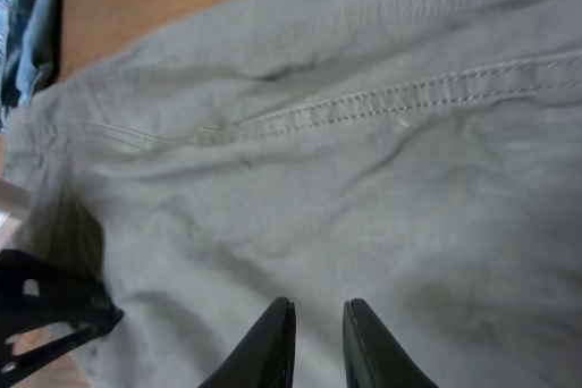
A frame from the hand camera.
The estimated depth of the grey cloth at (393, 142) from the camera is 171mm.
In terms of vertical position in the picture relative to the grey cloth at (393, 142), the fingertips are further down.
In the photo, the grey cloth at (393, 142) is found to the right of the gripper.
